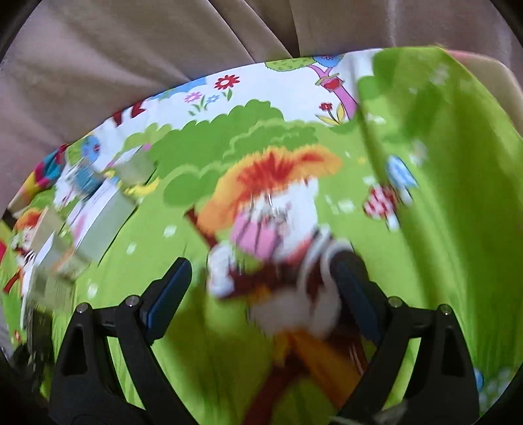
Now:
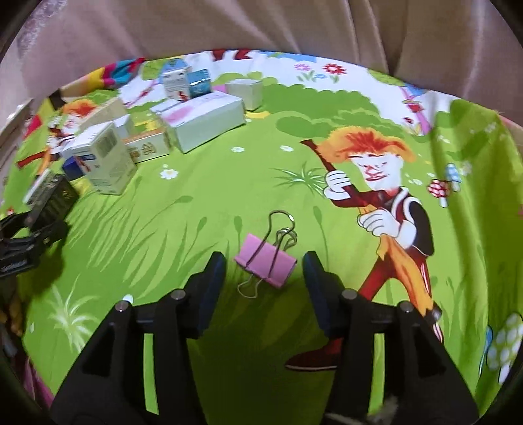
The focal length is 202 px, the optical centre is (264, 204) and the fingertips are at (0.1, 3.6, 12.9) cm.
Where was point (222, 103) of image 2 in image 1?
[105, 201]
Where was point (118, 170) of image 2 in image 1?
[59, 299]
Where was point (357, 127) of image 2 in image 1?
[252, 155]
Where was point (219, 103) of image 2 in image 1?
[102, 202]
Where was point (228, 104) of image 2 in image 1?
[109, 200]
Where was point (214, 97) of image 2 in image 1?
[101, 193]
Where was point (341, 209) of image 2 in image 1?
[225, 307]
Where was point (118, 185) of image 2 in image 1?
[66, 310]
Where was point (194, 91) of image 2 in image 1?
[88, 191]
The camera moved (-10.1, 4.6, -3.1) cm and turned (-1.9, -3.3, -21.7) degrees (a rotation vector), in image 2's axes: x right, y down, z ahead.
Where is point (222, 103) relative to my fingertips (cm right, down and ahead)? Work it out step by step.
Match in image 1: (105, 201)
Lens distortion: too large to triangulate
Depth by eye ≈ 20.5 cm
Right of the camera ≈ -4.8 cm
Down from the camera ≈ -11.5 cm
Offset = (right, down, depth) - fingertips = (-4.8, -11.5, 20.5) - (0.1, 3.6, 12.9) = (-4.9, -15.1, 7.6) cm
Between the fingers? no
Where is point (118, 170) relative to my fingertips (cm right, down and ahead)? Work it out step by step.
Match in image 1: (59, 299)
Lens distortion: too large to triangulate
Depth by eye ≈ 16.1 cm
Right of the camera ≈ -14.7 cm
Down from the camera ≈ -3.5 cm
Offset = (right, down, depth) - fingertips = (-14.7, -3.5, 16.1) - (0.1, 3.6, 12.9) = (-14.8, -7.1, 3.2) cm
Between the fingers? no
